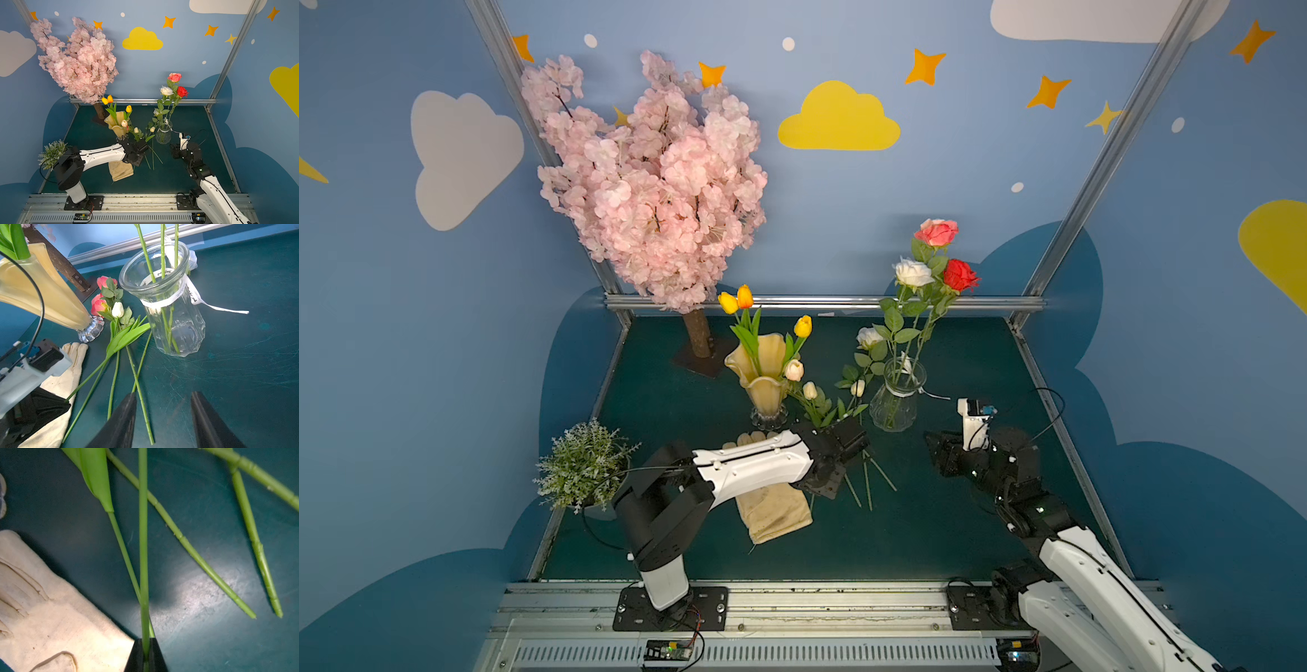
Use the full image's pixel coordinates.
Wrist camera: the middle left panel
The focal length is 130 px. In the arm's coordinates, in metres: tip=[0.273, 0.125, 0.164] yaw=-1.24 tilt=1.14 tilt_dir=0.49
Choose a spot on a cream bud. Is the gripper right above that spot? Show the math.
Cream bud: at (118, 309)
Going straight down, the gripper lands at: (190, 419)
Offset right in the picture ≈ -0.174 m
Offset up in the picture ≈ 0.257 m
Picture right, in the arm's axes = (cos(yaw), sin(yaw)) = (cos(-1.24), sin(-1.24)) = (0.325, -0.946)
Picture up, in the arm's axes = (-sin(yaw), cos(yaw)) = (0.946, 0.325)
Move = offset right × picture right + offset up × picture up = -0.174 × (0.325, -0.946) + 0.257 × (0.946, 0.325) = (0.187, 0.248) m
Target = tip + move = (0.273, 0.125) + (0.187, 0.248) = (0.460, 0.373) m
Distance to move = √(0.187² + 0.248²) = 0.311 m
Lined up (within 0.02 m)? 0.311 ≥ 0.02, so no
